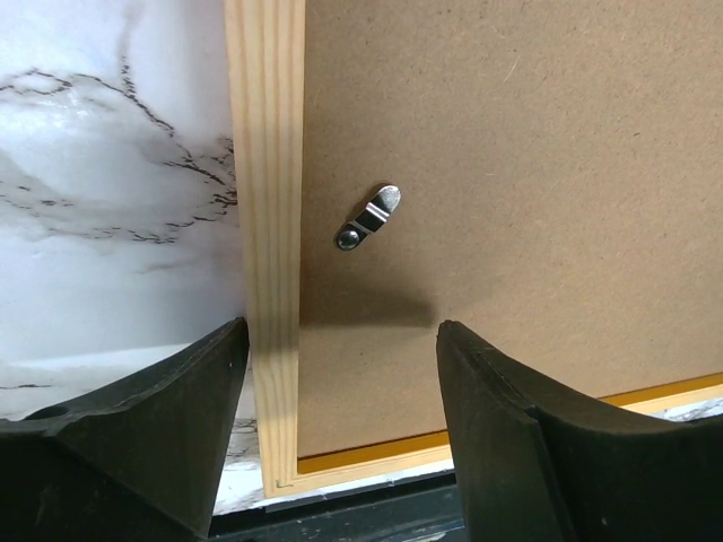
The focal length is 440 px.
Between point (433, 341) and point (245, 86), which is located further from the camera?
point (433, 341)

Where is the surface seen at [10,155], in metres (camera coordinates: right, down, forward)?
(-0.081, -0.028, 0.100)

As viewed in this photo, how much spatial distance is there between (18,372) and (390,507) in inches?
8.83

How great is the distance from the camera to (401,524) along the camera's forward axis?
302 mm

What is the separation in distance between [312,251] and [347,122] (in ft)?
0.13

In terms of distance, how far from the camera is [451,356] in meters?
0.13

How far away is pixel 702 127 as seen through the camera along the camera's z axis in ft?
0.47

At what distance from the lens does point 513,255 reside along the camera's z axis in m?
0.16

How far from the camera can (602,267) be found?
0.565 ft

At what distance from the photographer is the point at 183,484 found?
9.4cm

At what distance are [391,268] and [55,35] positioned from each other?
0.10 metres

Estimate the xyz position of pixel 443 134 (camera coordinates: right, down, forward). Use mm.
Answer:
(22, -39, 122)

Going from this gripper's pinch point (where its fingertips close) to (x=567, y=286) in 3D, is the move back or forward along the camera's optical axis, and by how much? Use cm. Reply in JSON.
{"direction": "forward", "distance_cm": 2.5}

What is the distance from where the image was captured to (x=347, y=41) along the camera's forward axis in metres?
0.10

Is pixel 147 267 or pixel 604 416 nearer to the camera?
pixel 604 416

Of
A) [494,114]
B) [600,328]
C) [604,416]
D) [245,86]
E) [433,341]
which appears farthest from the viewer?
[600,328]

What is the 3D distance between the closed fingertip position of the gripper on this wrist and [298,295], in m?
0.02

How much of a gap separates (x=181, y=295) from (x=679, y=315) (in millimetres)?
219

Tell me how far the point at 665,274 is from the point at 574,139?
0.301ft

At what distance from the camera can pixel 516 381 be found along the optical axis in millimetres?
91

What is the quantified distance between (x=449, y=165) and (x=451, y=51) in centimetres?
3.1

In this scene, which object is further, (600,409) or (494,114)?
(494,114)

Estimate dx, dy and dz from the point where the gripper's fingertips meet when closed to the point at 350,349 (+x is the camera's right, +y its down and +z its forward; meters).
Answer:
(0.001, 0.008, 0.015)

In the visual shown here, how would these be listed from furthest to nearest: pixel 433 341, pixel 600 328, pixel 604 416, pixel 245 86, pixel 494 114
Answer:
pixel 600 328
pixel 433 341
pixel 494 114
pixel 245 86
pixel 604 416

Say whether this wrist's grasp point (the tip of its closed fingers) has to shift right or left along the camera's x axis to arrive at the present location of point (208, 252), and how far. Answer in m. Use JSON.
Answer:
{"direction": "left", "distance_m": 0.040}

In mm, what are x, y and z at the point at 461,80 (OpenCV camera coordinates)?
(25, -51, 115)

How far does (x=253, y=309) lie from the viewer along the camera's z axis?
0.13m
